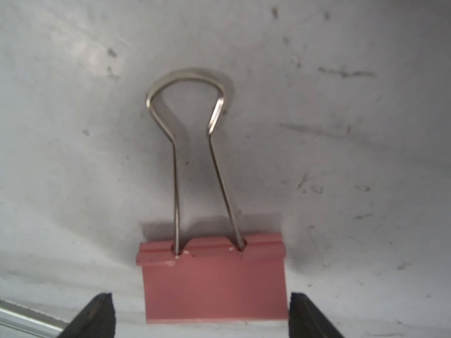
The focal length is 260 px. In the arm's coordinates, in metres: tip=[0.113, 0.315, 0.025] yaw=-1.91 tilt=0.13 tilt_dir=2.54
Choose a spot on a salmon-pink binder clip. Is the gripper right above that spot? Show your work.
Salmon-pink binder clip: at (215, 281)
Going straight down, the gripper lands at: (203, 308)
Gap right in the image ≈ 0.005 m
Gap up in the image ≈ 0.011 m
Image right, in the arm's axes = (cos(yaw), sin(yaw)) = (cos(-1.91), sin(-1.91)) = (-0.333, -0.943)
Image up, in the arm's axes = (-sin(yaw), cos(yaw)) = (0.943, -0.333)
Move = gap right × image right + gap up × image up = 0.005 × (-0.333, -0.943) + 0.011 × (0.943, -0.333) = (0.009, -0.008) m
Target = tip + move = (0.113, 0.315) + (0.009, -0.008) = (0.122, 0.307) m
Distance to move = √(0.009² + (-0.008)²) = 0.012 m
Lined up (within 0.02 m)? 0.012 < 0.02, so yes
